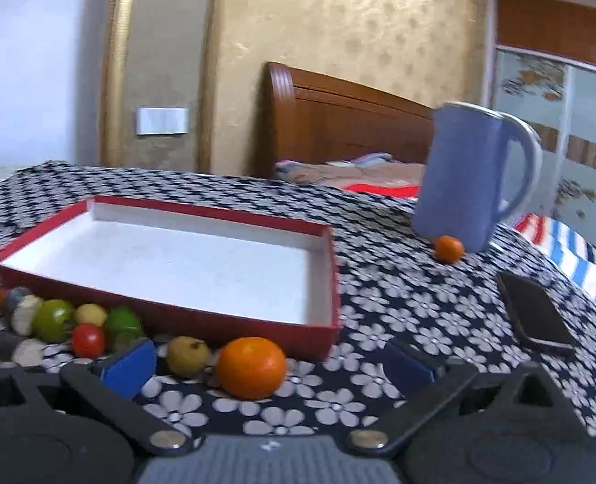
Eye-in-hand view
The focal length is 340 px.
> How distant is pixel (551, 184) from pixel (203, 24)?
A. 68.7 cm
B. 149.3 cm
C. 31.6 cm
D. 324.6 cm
D. 324.6 cm
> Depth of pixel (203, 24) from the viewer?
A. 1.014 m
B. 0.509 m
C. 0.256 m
A. 1.014 m
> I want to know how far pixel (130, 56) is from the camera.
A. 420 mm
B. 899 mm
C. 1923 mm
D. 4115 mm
B. 899 mm
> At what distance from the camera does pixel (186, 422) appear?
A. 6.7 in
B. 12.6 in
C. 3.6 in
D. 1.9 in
A. 6.7 in
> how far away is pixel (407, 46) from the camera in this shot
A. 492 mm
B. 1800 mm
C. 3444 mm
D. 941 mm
B. 1800 mm
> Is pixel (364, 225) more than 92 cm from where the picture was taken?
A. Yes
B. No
B. No
